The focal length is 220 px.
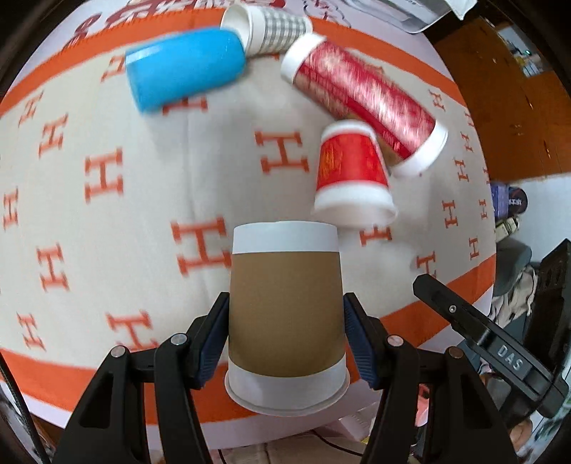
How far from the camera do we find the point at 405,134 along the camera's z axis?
163 mm

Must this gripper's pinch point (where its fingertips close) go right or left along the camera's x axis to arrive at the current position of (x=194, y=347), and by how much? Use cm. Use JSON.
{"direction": "left", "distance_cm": 3.3}

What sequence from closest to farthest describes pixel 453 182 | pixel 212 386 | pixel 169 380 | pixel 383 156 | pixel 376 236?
pixel 169 380
pixel 212 386
pixel 383 156
pixel 376 236
pixel 453 182

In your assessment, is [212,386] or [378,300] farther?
[378,300]

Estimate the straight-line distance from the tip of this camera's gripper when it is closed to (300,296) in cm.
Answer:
4.4

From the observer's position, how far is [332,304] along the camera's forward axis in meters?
0.096

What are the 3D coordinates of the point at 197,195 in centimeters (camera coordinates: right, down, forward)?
(-7.4, -4.0, 17.6)

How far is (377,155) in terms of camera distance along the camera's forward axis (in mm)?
160

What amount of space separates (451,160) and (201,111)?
0.399 m

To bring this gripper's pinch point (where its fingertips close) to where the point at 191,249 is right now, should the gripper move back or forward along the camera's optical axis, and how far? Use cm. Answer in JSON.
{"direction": "forward", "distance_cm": 4.4}

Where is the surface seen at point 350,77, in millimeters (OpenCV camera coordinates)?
(59, -148, 150)

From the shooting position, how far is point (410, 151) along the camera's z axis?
0.170 metres

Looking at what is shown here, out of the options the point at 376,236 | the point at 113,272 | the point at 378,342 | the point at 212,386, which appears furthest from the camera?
the point at 376,236

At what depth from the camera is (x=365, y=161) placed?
0.505 ft

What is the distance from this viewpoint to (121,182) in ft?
0.503

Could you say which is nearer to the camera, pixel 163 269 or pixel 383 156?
pixel 163 269

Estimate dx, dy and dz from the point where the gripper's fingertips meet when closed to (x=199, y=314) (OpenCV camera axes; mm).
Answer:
(-74, 29, 45)

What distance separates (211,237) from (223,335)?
0.103 m

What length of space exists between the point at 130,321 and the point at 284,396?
158mm

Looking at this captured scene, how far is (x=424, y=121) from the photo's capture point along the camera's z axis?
155 millimetres

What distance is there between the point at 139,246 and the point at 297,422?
0.264 metres

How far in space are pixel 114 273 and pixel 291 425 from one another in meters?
0.259

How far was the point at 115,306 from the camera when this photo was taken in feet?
0.494

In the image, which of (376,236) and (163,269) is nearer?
(163,269)

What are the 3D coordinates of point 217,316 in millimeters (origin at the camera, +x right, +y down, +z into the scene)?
(-30, 33, 91)

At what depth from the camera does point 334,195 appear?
0.156m

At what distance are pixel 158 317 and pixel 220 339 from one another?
11.3 centimetres
